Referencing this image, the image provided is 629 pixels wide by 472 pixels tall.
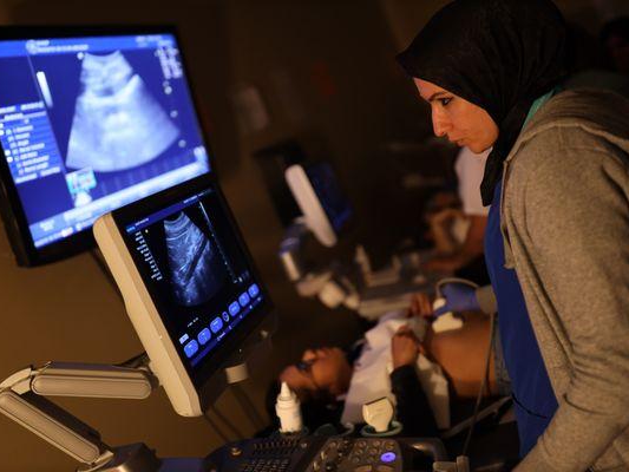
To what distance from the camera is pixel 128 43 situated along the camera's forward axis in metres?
1.84

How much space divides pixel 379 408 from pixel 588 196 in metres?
0.70

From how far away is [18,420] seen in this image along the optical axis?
116 cm

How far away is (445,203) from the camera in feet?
10.4

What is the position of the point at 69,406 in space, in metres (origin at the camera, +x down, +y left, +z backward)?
(0.40, 0.58, -1.62)

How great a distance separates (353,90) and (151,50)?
5.61ft

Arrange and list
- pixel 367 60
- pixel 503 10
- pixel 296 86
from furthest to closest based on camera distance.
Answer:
1. pixel 367 60
2. pixel 296 86
3. pixel 503 10

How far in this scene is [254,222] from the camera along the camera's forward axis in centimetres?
248

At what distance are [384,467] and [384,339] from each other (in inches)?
29.7

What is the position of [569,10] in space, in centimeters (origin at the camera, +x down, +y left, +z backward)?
(-124, -140, -380)

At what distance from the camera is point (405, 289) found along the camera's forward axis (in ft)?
8.10

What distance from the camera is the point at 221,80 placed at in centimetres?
247

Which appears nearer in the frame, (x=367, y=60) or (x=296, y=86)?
(x=296, y=86)

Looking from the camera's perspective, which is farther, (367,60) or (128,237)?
(367,60)

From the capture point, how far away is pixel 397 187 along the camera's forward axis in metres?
3.79

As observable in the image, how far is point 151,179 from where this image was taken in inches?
74.1

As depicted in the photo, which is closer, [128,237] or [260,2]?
[128,237]

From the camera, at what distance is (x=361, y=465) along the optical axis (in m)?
1.25

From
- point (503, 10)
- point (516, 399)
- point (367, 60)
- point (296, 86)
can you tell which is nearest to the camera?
point (503, 10)

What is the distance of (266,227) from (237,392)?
65cm

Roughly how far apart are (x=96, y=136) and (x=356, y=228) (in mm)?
1817

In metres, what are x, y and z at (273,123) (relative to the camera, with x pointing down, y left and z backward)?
(-0.45, 0.17, -2.75)

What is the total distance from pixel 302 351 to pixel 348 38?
174 centimetres
